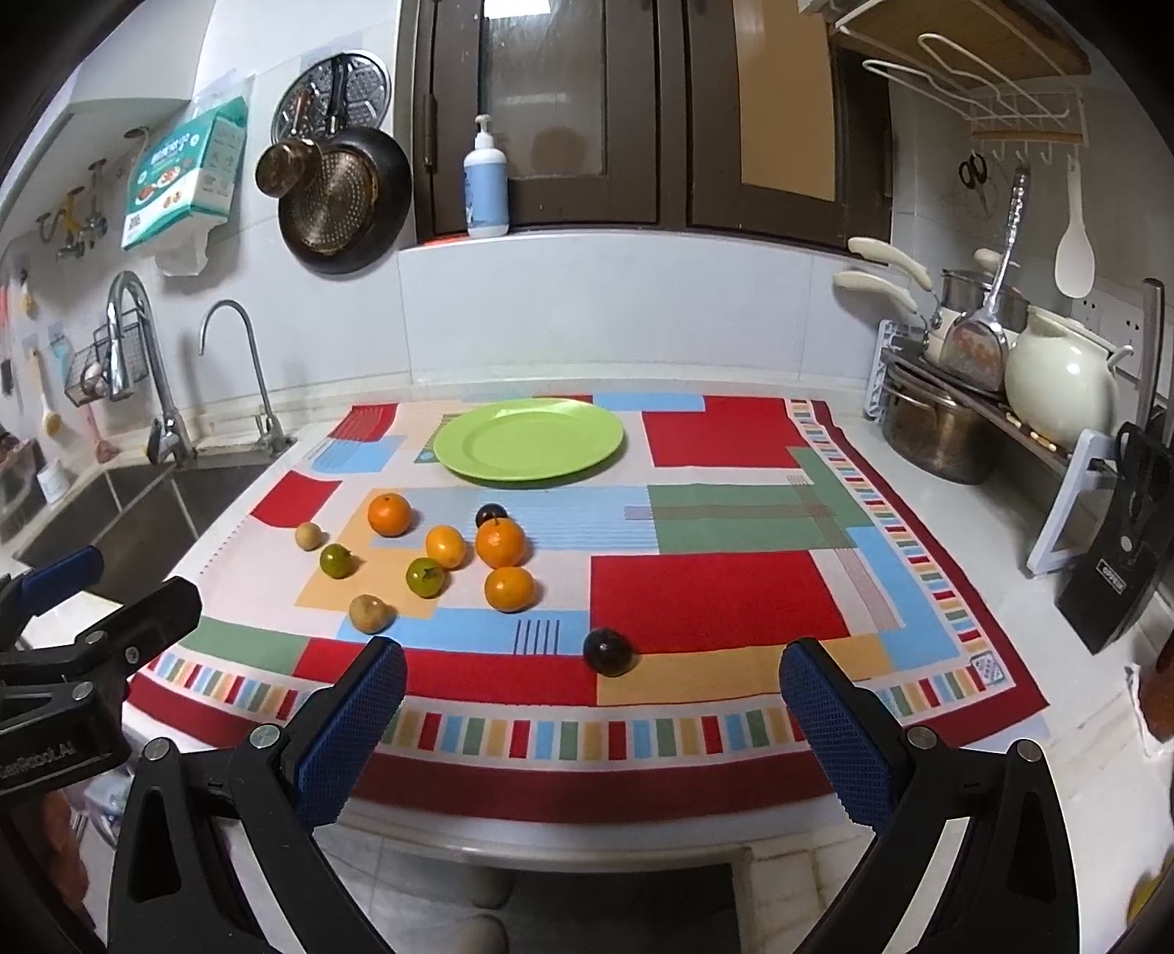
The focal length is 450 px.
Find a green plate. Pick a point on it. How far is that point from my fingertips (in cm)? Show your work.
Where the fingertips would meet: pixel (597, 629), depth: about 12.9 cm
Green plate: pixel (529, 438), depth: about 53.4 cm
Ahead = object depth - fingertip depth = 53.4 - 12.9 = 40.5 cm
Right of the fingertips: about -7.8 cm
Down from the fingertips: about -11.6 cm
Distance = sqrt(ahead^2 + right^2 + down^2) = sqrt(40.5^2 + (-7.8)^2 + (-11.6)^2) = 42.8 cm
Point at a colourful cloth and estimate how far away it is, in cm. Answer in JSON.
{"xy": [720, 595], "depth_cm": 31.9}
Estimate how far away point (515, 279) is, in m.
0.55
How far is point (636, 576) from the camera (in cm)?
33.8
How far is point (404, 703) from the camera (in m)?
0.24
